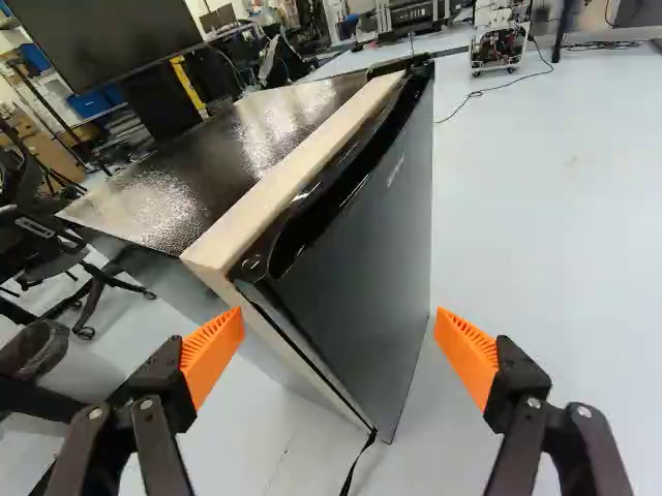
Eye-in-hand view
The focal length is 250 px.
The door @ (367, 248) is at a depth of 28.9 cm.
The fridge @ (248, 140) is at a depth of 34.0 cm.
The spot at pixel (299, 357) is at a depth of 27.0 cm.
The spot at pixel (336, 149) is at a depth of 26.2 cm.
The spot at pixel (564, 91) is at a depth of 196.5 cm.
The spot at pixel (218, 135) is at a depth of 39.0 cm.
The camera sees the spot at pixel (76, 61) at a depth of 230.5 cm.
